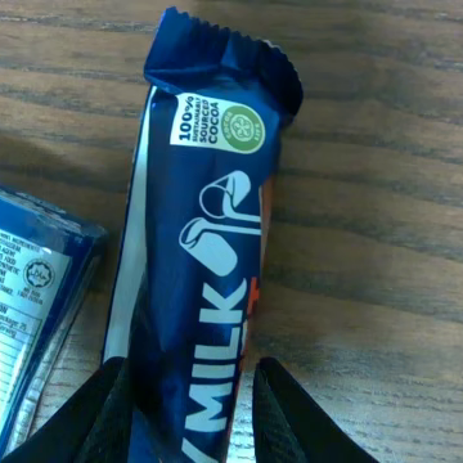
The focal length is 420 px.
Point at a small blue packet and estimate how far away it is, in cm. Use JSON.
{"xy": [1, 255], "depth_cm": 8.8}
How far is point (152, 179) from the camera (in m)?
0.080
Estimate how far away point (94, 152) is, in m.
0.110
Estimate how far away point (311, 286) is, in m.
0.107
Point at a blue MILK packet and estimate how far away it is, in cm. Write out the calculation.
Pixel: (225, 97)
Edges: (124, 228), (262, 258)
Span in pixels = √((262 - 124)² + (258 - 228)²) = 141 px
Physical span ≈ 2.9 cm
Depth = focal length · physical span / span in pixels = 420 · 2.9 / 141 = 8.6 cm
